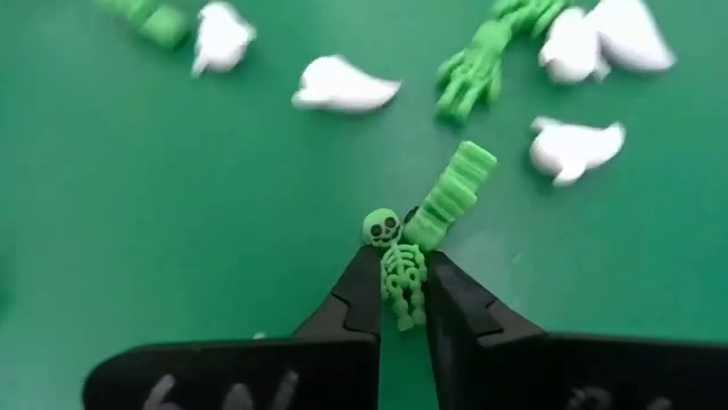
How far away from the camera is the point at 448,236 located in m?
0.122

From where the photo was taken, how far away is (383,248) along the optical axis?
118mm

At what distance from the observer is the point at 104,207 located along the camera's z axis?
13.3cm

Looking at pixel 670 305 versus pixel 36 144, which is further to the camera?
pixel 36 144

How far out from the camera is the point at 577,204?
0.398 feet

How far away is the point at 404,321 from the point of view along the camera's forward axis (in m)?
0.107

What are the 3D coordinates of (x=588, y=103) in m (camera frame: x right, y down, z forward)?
(0.078, -0.036, 0.130)

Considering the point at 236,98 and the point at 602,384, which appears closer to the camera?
the point at 602,384

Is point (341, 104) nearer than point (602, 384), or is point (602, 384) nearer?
point (602, 384)

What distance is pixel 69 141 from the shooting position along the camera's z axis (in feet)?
0.460

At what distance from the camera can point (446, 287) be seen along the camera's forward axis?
3.28 inches

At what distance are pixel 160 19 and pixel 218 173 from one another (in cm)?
6.6

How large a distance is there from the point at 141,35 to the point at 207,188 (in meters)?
0.074

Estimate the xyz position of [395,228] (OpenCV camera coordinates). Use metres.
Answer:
(0.009, 0.007, 0.120)

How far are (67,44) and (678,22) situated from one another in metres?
0.237

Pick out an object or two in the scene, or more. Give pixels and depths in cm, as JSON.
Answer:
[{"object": "small green skeleton", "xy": [398, 268], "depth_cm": 11.0}]

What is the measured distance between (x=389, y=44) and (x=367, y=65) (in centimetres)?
1.2

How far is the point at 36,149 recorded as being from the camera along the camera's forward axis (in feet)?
0.460
